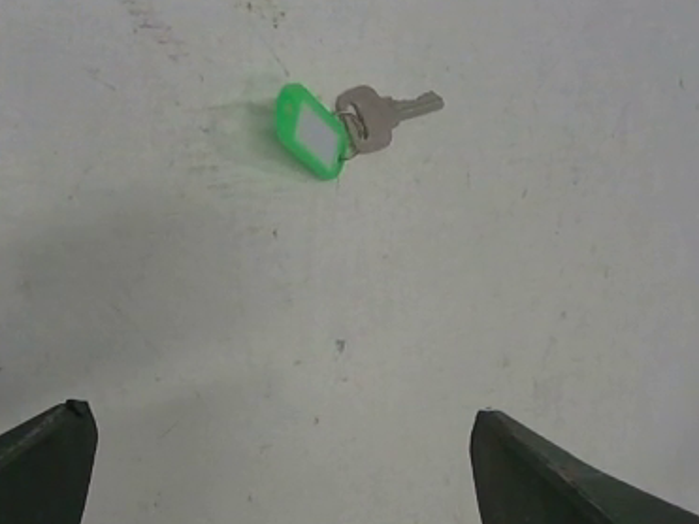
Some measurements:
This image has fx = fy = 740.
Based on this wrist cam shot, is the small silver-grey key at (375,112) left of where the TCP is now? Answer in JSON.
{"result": false}
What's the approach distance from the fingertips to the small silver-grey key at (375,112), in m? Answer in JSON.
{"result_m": 0.170}
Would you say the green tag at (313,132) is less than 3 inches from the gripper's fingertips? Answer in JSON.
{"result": false}
